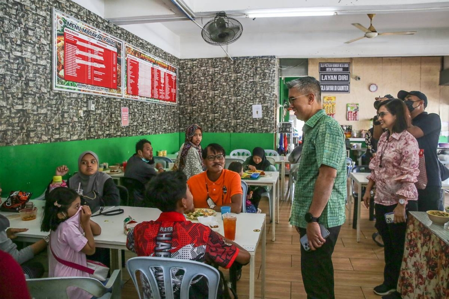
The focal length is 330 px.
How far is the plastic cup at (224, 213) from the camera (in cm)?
231.2
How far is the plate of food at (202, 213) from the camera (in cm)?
239.8
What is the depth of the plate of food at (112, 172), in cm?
450.0
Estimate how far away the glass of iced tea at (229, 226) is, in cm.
195.8
